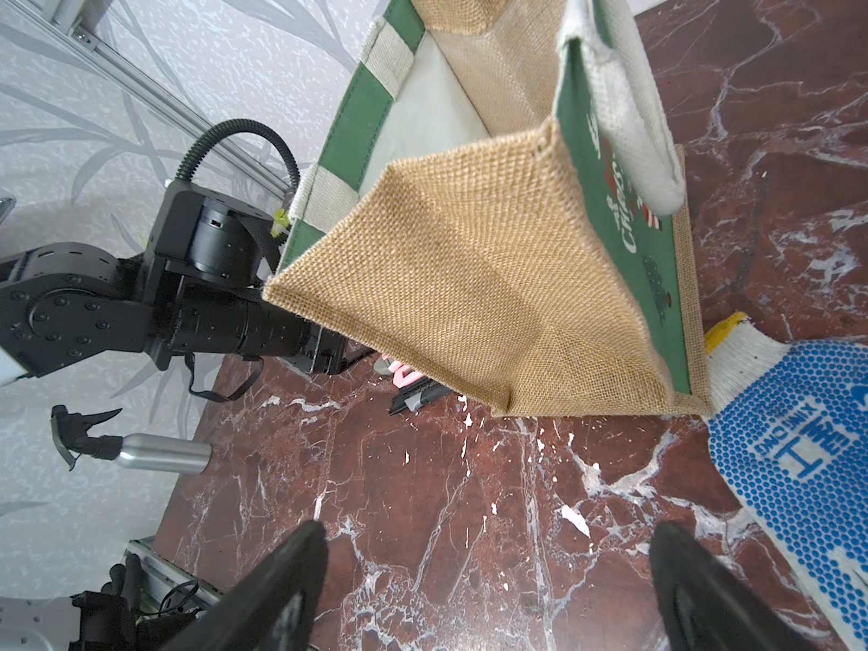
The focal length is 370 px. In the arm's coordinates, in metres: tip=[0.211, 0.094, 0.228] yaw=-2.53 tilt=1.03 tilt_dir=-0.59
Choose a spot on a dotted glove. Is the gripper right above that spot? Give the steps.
Dotted glove: at (856, 484)
Spot straight below the gripper: (644, 531)
Gap right in the image ≈ 0.123 m
Gap up in the image ≈ 0.025 m
Image right, in the arm's axes = (cos(yaw), sin(yaw)) = (cos(-2.53), sin(-2.53)) = (-0.819, -0.574)
Image up, in the arm's axes = (-sin(yaw), cos(yaw)) = (0.574, -0.819)
Move = gap right × image right + gap up × image up = 0.123 × (-0.819, -0.574) + 0.025 × (0.574, -0.819) = (-0.086, -0.091) m
Target = tip + move = (0.211, 0.094) + (-0.086, -0.091) = (0.125, 0.003) m
Distance to move = √((-0.086)² + (-0.091)²) = 0.125 m
Lined up (within 0.02 m)? 0.125 ≥ 0.02, so no
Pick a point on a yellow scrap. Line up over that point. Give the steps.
Yellow scrap: at (723, 327)
Spot straight below the gripper: (644, 531)
Gap right in the image ≈ 0.081 m
Gap up in the image ≈ 0.131 m
Image right, in the arm's axes = (cos(yaw), sin(yaw)) = (cos(-2.53), sin(-2.53)) = (-0.819, -0.574)
Image up, in the arm's axes = (-sin(yaw), cos(yaw)) = (0.574, -0.819)
Move = gap right × image right + gap up × image up = 0.081 × (-0.819, -0.574) + 0.131 × (0.574, -0.819) = (0.009, -0.154) m
Target = tip + move = (0.211, 0.094) + (0.009, -0.154) = (0.220, -0.060) m
Distance to move = √(0.009² + (-0.154)²) = 0.154 m
Lined up already (within 0.02 m)? 0.154 ≥ 0.02, so no
